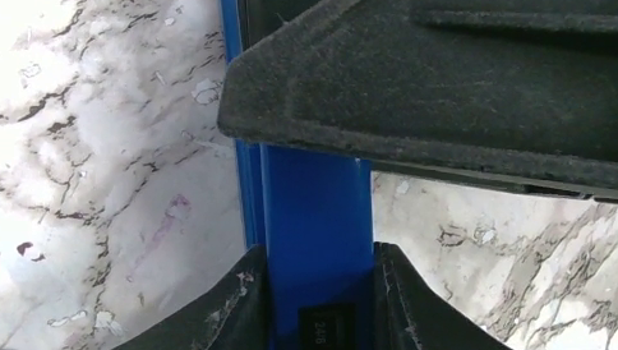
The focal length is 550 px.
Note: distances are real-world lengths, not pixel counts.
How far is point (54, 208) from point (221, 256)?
45 millimetres

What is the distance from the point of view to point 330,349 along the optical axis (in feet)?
0.407

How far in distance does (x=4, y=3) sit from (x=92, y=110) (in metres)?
0.031

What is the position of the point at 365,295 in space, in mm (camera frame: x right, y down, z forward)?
(13, 27, 124)

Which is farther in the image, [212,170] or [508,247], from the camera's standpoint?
[508,247]

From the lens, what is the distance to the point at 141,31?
152 millimetres

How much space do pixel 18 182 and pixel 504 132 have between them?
0.115m

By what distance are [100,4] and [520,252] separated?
173 mm

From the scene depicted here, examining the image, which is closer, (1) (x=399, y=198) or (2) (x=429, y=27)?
(2) (x=429, y=27)

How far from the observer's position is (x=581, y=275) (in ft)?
0.769

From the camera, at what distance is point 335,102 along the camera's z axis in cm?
8.9

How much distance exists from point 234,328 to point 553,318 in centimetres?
18.2

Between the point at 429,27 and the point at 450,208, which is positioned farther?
the point at 450,208

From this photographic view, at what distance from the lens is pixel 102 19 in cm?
14.8

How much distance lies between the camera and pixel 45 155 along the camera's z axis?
0.142 meters

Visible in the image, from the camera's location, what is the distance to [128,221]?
150 mm

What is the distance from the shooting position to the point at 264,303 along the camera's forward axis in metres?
0.123

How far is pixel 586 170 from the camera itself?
0.075m

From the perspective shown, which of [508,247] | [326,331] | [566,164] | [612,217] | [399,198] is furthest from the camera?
[612,217]

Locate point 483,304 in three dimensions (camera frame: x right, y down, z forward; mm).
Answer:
(67, 50, 208)

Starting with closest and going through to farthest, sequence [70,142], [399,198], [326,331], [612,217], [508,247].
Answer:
[326,331] → [70,142] → [399,198] → [508,247] → [612,217]

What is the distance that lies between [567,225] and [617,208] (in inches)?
1.42

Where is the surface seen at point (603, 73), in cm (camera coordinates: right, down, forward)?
(4.7, -1.6, 8.4)
